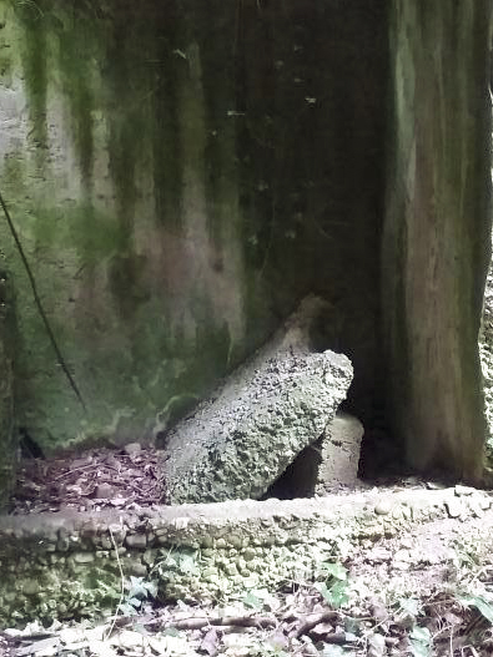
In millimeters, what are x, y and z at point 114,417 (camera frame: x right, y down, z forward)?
(-564, 371, 4032)

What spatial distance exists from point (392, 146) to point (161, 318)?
49.4 inches

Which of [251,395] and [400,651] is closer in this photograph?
[400,651]

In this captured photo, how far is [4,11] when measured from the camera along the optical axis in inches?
146

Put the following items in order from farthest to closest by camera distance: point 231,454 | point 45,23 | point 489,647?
point 45,23
point 231,454
point 489,647

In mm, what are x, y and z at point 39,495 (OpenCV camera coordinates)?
(-763, 609, 3532)

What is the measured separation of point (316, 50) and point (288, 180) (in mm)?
589

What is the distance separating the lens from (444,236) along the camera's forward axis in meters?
3.17

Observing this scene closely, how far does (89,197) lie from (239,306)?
798 mm

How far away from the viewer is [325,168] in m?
3.98

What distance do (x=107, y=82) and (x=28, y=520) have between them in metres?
1.91

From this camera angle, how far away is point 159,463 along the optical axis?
12.6 ft

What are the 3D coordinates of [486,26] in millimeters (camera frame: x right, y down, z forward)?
(761, -960, 2755)

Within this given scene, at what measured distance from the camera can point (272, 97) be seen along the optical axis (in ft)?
12.8

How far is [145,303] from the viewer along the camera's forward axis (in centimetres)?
400

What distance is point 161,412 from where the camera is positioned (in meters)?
4.06

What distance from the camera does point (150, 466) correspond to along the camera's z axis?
382 cm

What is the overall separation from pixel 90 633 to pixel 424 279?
1.67 meters

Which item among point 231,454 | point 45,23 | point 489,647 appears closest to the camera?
point 489,647

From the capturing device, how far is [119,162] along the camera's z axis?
152 inches

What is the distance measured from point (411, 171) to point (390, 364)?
0.88 m

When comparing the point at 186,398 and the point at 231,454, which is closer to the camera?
the point at 231,454
